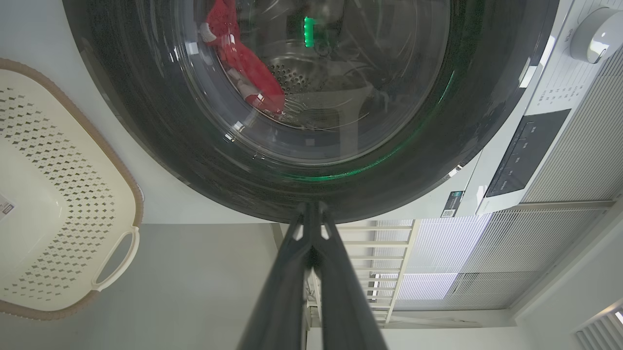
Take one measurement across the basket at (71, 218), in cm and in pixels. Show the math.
Physical span: about 28.3 cm
Opposite edges: (71, 101), (71, 314)
Span in pixels = 314 - 101 = 213 px
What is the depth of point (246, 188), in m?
0.348
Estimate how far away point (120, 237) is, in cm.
38.7
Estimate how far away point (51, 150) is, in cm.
35.5
